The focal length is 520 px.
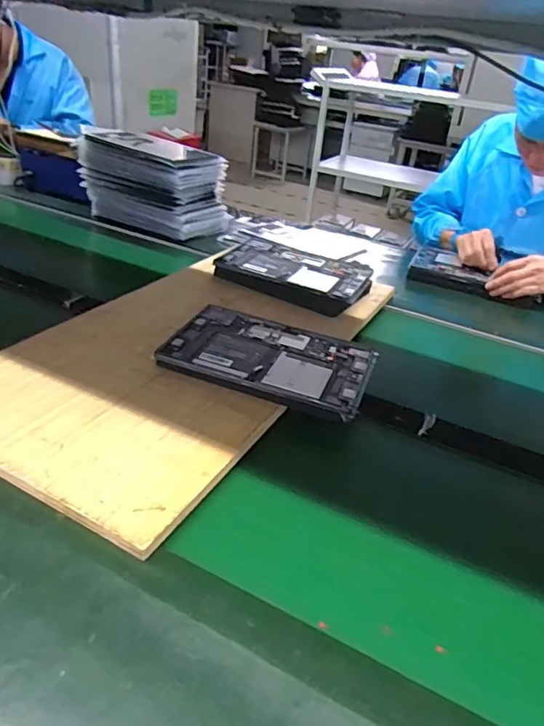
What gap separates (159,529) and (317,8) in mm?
736

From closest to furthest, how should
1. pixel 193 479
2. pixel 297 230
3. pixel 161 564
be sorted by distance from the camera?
1. pixel 161 564
2. pixel 193 479
3. pixel 297 230

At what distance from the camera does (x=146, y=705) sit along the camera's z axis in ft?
1.12

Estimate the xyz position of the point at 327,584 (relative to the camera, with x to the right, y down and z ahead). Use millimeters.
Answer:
(49, 194, 455)

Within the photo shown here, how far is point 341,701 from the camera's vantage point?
0.35 metres

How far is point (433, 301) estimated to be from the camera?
1053 millimetres

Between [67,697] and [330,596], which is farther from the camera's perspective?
[330,596]

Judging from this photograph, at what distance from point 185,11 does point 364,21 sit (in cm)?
28.4

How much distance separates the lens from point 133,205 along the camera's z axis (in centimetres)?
112.5

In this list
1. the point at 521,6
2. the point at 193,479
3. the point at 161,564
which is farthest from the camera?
the point at 521,6

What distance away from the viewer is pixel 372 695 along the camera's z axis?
0.36 m

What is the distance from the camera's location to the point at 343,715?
1.142 ft

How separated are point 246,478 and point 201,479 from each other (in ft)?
0.19

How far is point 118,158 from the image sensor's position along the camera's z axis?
108.6 centimetres

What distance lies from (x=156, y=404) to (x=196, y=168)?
64.7 centimetres

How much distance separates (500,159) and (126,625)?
3.934 feet

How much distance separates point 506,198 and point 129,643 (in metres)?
1.16

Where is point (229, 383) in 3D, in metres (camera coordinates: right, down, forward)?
(-0.051, 0.024, 0.627)

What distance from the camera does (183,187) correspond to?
3.413 feet

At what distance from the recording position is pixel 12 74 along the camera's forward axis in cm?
168.7

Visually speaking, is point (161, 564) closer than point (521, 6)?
Yes

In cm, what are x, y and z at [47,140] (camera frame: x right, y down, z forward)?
(-53.4, -52.8, 123.6)
